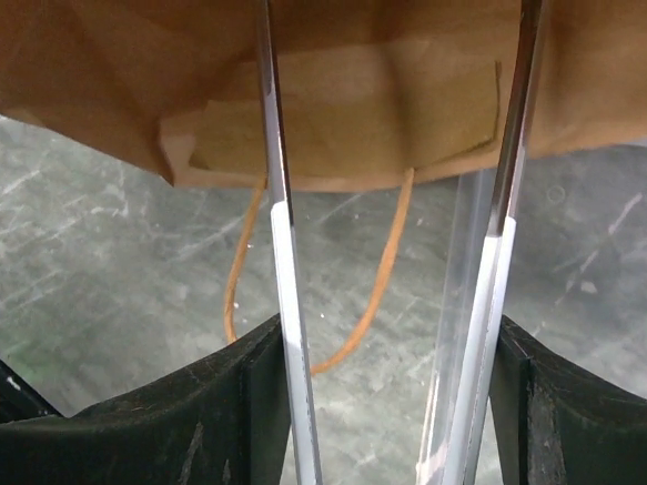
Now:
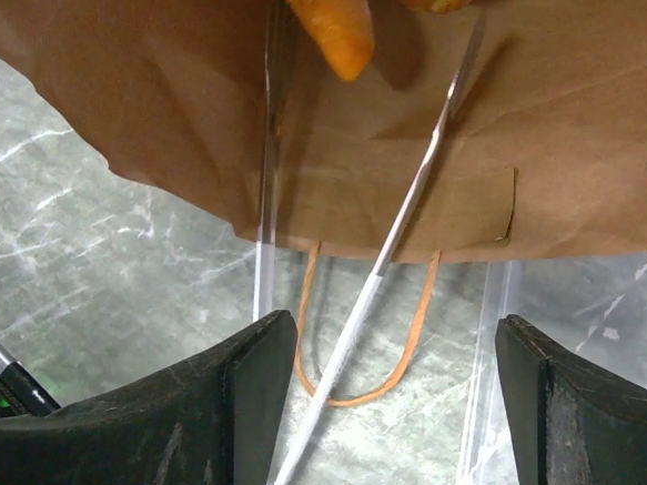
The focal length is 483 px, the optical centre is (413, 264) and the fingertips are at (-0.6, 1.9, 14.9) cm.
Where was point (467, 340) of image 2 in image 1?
[450, 301]
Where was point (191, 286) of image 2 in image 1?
[169, 263]
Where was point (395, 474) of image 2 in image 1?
[384, 437]
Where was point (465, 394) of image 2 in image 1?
[449, 355]
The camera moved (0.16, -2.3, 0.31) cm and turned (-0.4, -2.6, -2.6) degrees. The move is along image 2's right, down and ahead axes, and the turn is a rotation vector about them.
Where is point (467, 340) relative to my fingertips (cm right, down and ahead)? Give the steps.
Same point in image 1: (450, 301)
Lens distortion: small
With the camera's turn undone = (450, 301) rotated by (0.4, 2.6, 2.6) degrees = (470, 300)
Parallax in y = 300 - 340 = -40 px
Pixels from centre = 300 - 264 = 36 px
Depth = (focal length * move down - pixels from centre * move ahead) / parallax = (483 * (-2.3) - 36 * 0.31) / (-40) = (-1110.9 - 11.16) / (-40) = -1122.06 / (-40) = 28.1 cm
Right of the camera = (x - centre x) * depth / focal length = (467 - 413) * 28.1 / 483 = 3.1 cm
Down from the camera = (y - centre y) * depth / focal length = (340 - 264) * 28.1 / 483 = 4.4 cm
Offset = (right, down, depth) - fingertips = (3.1, 4.4, 28.1) - (-0.6, 1.9, 14.9) = (3.7, 2.5, 13.2) cm
Between the fingers? no
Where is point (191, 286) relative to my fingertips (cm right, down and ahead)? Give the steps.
Same point in image 1: (169, 263)
Lens distortion: small
With the camera's turn undone = (169, 263) rotated by (0.4, 2.6, 2.6) degrees = (196, 249)
Parallax in y = 249 - 286 = -37 px
Pixels from centre = 249 - 264 = -15 px
Depth = (focal length * move down - pixels from centre * move ahead) / parallax = (483 * (-2.3) - (-15) * 0.31) / (-37) = (-1110.9 - (-4.65)) / (-37) = -1106.25 / (-37) = 29.9 cm
Right of the camera = (x - centre x) * depth / focal length = (191 - 413) * 29.9 / 483 = -13.7 cm
Down from the camera = (y - centre y) * depth / focal length = (286 - 264) * 29.9 / 483 = 1.4 cm
Offset = (right, down, depth) - fingertips = (-13.7, 1.4, 29.9) - (-0.6, 1.9, 14.9) = (-13.1, -0.5, 15.0) cm
Between the fingers? no
